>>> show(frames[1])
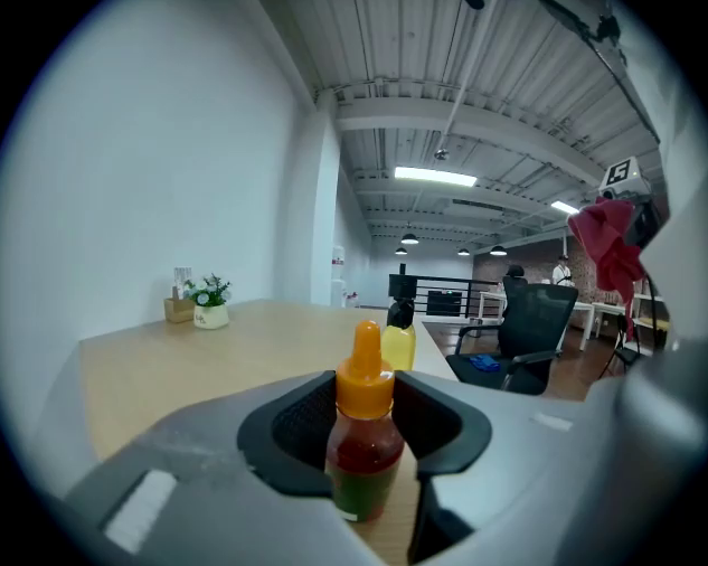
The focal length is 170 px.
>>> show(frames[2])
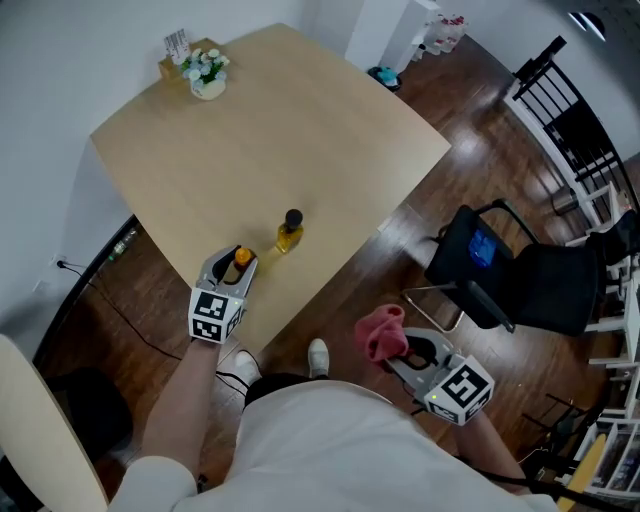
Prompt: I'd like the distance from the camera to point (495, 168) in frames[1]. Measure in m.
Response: Its depth is about 2.03 metres.

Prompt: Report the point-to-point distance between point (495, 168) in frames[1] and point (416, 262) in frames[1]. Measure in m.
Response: About 2.82 metres, straight-line.

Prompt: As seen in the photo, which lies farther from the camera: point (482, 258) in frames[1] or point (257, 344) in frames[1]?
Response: The farther one is point (482, 258) in frames[1].

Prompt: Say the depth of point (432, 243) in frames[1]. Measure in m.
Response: That's 4.25 metres.

